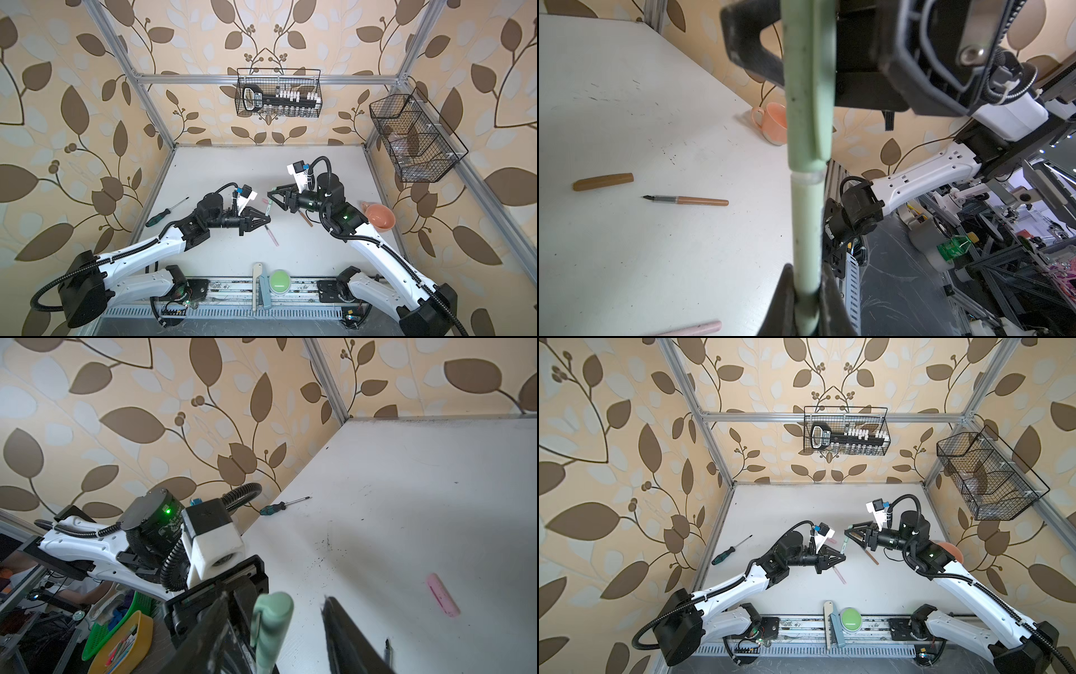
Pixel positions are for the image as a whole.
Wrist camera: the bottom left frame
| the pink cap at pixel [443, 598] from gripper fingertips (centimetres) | 33.6 |
